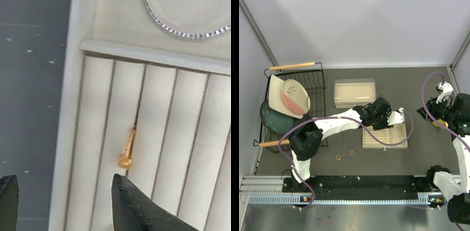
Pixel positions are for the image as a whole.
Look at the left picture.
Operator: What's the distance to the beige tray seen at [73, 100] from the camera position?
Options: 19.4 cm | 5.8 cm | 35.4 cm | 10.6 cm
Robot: 19.4 cm
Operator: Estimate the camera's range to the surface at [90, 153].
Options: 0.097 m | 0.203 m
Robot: 0.203 m
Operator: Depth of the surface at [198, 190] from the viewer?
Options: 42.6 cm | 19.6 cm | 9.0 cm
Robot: 19.6 cm
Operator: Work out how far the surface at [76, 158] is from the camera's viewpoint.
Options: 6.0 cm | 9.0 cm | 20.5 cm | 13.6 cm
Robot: 20.5 cm
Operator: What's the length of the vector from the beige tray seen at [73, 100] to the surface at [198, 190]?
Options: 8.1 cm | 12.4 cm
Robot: 8.1 cm
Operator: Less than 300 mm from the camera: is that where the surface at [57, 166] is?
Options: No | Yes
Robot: Yes
